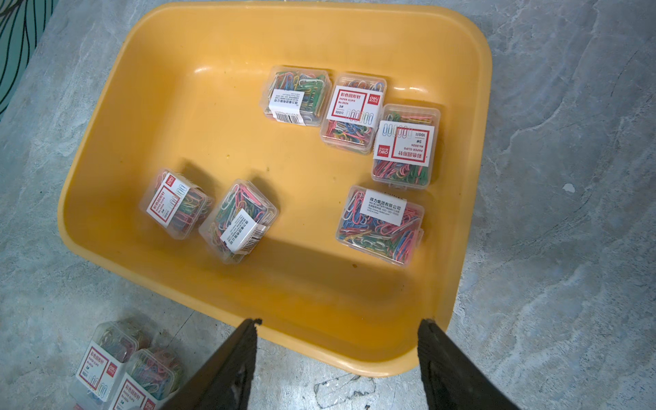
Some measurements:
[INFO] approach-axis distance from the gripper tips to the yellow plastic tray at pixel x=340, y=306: 8.9 cm
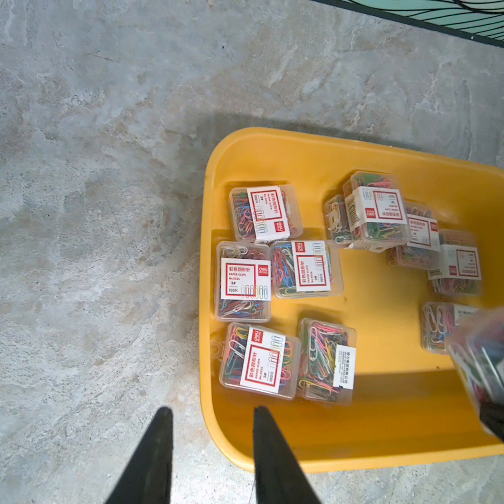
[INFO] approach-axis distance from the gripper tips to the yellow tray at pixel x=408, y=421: 11.0 cm
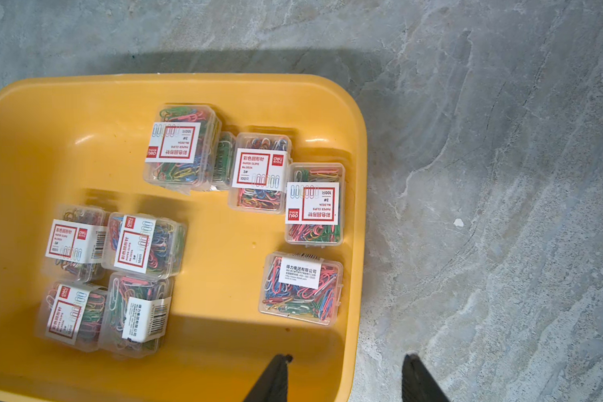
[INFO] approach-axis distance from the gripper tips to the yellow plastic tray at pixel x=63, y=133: 24.4 cm
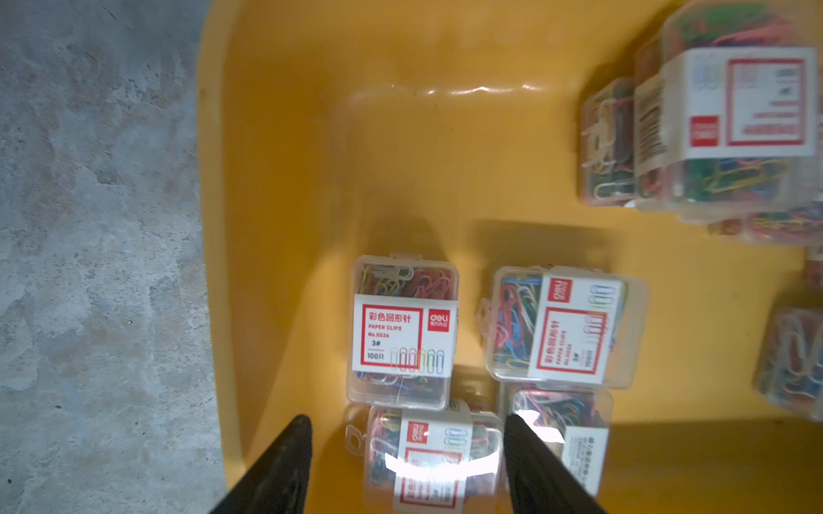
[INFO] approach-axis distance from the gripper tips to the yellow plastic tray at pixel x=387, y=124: 10.2 cm
